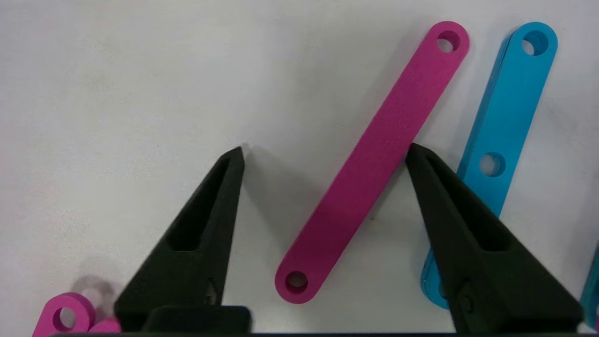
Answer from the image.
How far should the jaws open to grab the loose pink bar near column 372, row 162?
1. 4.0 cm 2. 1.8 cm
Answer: 2
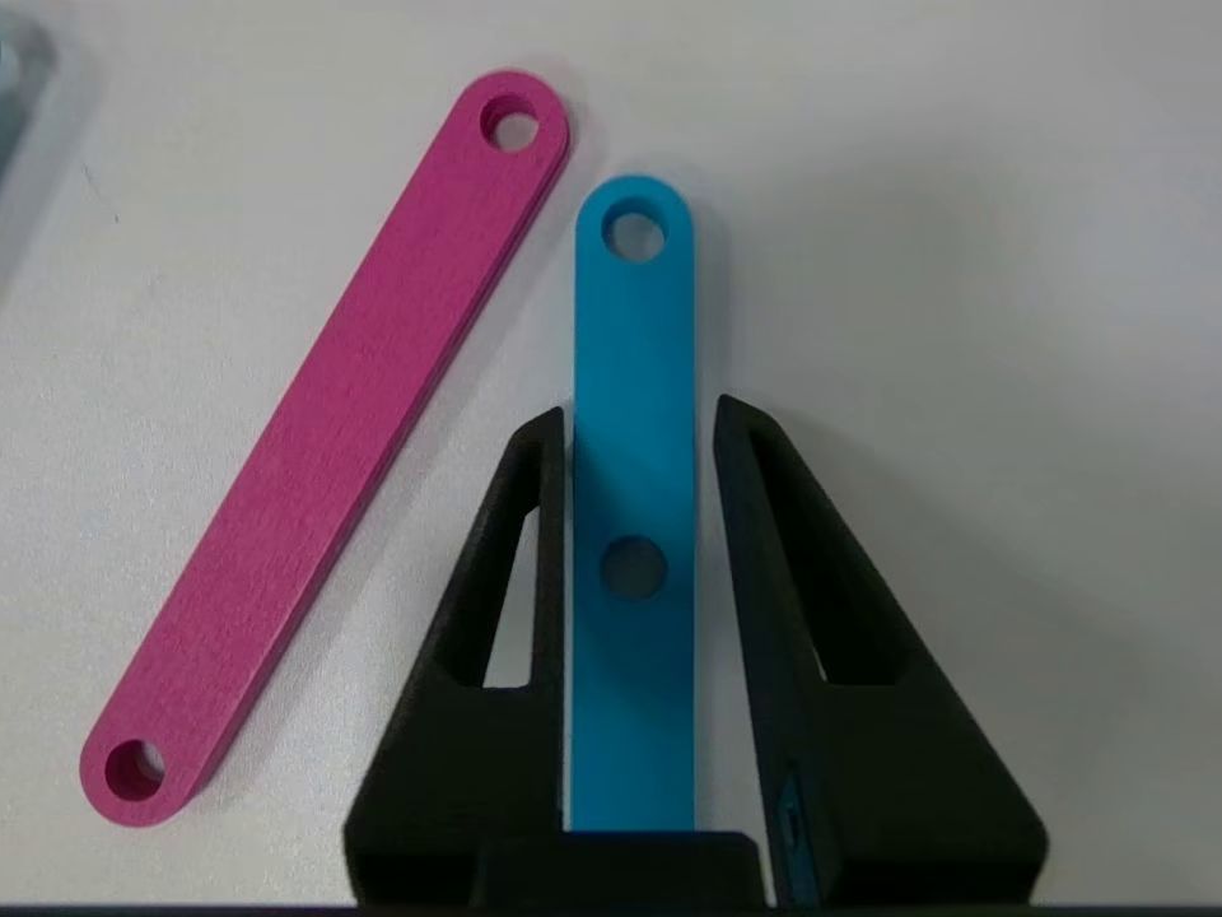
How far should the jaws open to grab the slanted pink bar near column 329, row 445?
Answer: 1.9 cm
